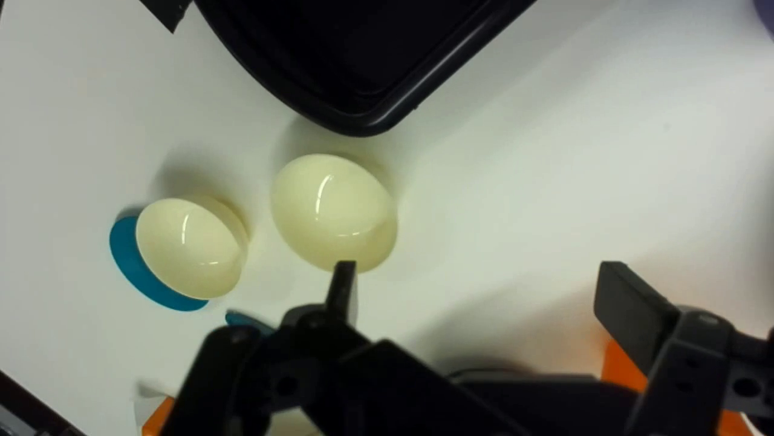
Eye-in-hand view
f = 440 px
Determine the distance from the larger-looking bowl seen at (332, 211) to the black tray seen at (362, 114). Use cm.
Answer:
8.9 cm.
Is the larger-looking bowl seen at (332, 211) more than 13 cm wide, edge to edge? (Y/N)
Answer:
N.
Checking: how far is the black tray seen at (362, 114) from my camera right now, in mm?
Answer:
235 mm.
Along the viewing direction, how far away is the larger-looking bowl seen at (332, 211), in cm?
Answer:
30.4 cm.
